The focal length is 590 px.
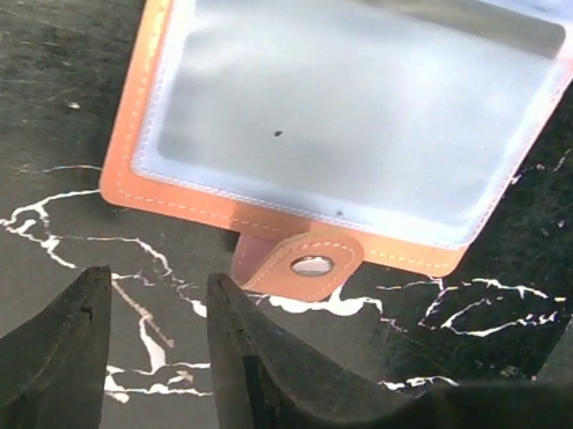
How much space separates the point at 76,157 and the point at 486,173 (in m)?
0.11

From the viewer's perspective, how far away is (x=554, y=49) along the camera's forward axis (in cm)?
15.2

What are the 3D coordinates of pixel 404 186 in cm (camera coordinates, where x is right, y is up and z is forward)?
(2.9, 0.7, 16.1)

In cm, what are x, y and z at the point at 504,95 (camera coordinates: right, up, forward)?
(5.1, 2.9, 15.5)

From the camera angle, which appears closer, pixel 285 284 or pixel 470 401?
pixel 470 401

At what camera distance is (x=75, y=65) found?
0.14 m

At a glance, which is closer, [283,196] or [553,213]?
[283,196]

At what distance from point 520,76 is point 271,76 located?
0.197ft

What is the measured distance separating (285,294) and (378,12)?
0.240 ft

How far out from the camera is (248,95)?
140 millimetres

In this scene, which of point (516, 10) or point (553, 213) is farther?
point (553, 213)

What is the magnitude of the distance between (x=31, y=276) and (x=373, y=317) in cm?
10.5

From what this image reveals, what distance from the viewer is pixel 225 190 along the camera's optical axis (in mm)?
151

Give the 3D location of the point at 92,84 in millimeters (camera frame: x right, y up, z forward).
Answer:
(-48, 32, 138)

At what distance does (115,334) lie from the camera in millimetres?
176

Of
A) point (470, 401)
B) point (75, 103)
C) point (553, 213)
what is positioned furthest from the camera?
point (553, 213)

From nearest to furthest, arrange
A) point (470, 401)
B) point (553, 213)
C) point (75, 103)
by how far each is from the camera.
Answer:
1. point (470, 401)
2. point (75, 103)
3. point (553, 213)

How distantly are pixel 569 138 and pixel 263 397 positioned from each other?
0.438 ft

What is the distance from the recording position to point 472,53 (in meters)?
0.15

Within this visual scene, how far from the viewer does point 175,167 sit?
0.14 meters

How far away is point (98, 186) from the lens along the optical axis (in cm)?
15.1

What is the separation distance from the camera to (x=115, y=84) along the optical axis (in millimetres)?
140

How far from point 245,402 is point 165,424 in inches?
5.10
